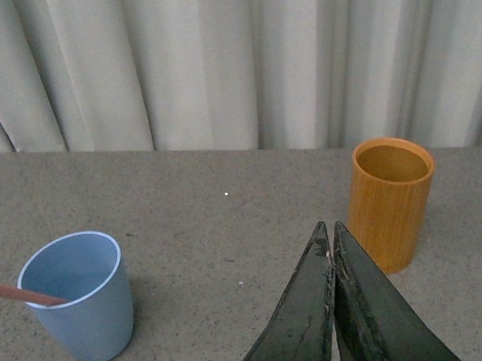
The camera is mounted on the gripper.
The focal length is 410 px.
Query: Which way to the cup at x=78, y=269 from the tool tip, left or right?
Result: Left
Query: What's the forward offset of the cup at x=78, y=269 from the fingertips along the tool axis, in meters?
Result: 0.188m
